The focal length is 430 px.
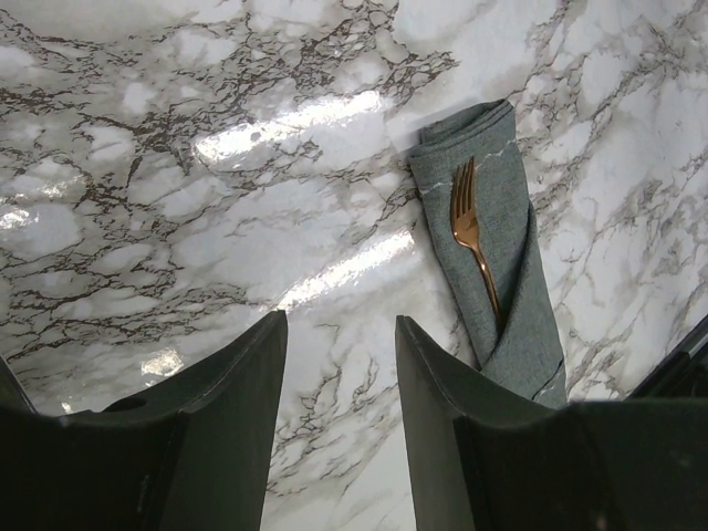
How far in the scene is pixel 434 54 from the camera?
11.01 inches

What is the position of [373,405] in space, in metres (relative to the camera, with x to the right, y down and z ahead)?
(0.011, 0.089, 0.287)

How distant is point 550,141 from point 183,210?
0.953ft

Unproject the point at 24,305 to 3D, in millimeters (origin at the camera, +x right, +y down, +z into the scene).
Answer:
(-141, 15, 182)

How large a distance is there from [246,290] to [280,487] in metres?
0.123

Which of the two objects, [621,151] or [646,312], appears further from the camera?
[646,312]

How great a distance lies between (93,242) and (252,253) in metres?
0.074

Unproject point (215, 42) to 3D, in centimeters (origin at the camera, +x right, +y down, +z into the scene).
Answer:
(-6.9, -11.1, 20.9)

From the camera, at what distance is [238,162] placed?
22.2cm

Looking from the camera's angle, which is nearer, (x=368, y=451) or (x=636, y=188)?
(x=368, y=451)

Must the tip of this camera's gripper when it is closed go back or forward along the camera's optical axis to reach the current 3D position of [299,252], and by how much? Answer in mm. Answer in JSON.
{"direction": "forward", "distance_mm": 97}

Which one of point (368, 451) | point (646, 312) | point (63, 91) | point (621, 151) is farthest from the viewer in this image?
point (646, 312)

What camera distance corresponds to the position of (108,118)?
0.190 m

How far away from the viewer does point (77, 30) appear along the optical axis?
181 mm

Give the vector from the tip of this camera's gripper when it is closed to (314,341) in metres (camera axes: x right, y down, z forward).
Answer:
(-0.019, 0.023, 0.109)

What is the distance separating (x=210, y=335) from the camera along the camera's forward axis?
225 mm

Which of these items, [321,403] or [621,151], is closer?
[321,403]

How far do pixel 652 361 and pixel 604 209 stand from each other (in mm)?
212

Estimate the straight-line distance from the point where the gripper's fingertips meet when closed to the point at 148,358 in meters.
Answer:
0.116

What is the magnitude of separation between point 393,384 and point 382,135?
16.3 centimetres

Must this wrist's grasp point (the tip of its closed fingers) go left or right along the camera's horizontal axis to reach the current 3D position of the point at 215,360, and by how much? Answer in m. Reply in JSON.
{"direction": "left", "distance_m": 0.027}

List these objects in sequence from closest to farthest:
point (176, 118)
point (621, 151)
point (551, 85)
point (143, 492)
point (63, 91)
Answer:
point (143, 492)
point (63, 91)
point (176, 118)
point (551, 85)
point (621, 151)

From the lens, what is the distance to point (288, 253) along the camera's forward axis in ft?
0.796

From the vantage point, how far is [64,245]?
18.7cm

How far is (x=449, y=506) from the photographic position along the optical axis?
6.8 centimetres

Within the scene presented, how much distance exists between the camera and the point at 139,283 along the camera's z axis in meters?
0.205

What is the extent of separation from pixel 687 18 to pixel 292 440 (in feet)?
1.823
